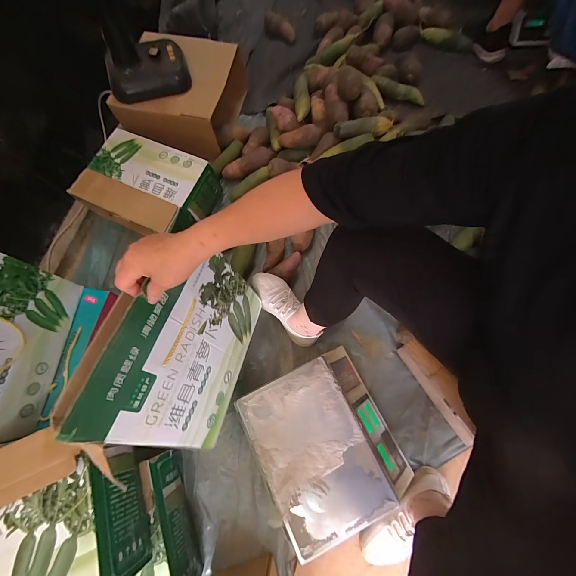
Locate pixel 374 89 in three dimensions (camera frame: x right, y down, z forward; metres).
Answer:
(0.302, -0.693, 0.952)

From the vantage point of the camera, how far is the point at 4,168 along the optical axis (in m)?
0.798

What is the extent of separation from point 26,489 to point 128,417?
243 millimetres

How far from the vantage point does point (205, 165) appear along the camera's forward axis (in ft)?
2.647

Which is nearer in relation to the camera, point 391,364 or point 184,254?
point 184,254

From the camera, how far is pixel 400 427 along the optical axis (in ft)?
2.297

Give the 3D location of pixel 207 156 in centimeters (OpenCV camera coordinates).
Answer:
(-30.8, -50.4, 103.9)

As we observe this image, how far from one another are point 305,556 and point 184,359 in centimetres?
45.7

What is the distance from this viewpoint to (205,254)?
33.8cm

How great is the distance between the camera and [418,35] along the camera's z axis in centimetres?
116.8

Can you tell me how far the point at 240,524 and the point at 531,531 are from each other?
1.855ft

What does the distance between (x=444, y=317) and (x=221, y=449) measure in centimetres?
61.6

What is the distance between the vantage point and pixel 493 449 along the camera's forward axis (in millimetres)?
426

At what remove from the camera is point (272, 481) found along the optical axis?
0.582 m

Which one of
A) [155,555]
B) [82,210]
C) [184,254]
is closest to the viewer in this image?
[184,254]

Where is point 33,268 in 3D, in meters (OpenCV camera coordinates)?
(-0.540, -0.042, 0.578)

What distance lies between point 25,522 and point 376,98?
1325mm

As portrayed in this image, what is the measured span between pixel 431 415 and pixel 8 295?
983 millimetres

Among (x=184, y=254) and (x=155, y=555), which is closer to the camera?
(x=184, y=254)

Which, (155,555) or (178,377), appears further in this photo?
(155,555)

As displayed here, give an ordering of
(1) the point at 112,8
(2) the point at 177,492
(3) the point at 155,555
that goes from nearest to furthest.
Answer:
(3) the point at 155,555, (2) the point at 177,492, (1) the point at 112,8

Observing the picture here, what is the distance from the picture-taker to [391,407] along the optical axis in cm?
71.2

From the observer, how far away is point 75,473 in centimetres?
45.1
